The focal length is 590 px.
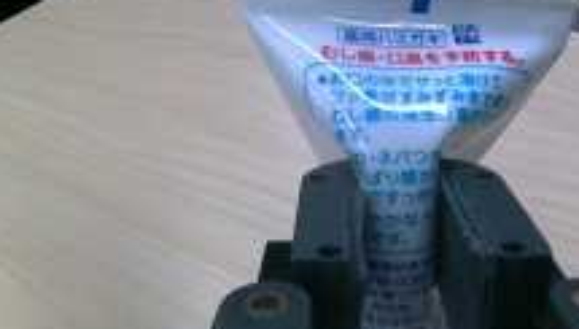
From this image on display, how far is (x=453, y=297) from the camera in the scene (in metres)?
0.088

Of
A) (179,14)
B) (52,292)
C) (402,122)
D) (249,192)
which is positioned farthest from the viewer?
(179,14)

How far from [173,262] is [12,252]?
0.316 ft

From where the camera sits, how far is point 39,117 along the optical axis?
0.438 meters

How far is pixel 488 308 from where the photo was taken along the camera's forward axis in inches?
2.92

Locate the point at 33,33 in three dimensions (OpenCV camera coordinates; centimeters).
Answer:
(-22.8, -11.7, 54.9)

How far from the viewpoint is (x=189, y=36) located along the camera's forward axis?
0.497 metres

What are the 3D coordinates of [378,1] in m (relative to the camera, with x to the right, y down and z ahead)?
(0.020, -0.036, 0.128)

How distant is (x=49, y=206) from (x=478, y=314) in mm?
325

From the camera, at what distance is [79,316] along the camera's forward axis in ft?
0.942

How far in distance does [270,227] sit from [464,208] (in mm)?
228

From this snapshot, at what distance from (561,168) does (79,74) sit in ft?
1.195

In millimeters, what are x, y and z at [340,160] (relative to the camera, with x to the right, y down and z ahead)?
(10, -1, 107)

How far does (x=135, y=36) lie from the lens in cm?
51.3

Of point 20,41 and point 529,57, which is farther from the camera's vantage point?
point 20,41

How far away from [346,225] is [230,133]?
304 mm

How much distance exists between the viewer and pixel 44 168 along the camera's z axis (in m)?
0.388

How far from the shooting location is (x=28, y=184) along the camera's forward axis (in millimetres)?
377

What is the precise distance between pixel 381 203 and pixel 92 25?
499 millimetres

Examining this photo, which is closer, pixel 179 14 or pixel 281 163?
pixel 281 163

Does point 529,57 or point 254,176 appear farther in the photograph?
point 254,176

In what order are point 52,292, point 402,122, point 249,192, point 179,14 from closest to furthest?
point 402,122, point 52,292, point 249,192, point 179,14

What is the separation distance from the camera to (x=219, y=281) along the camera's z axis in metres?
0.287
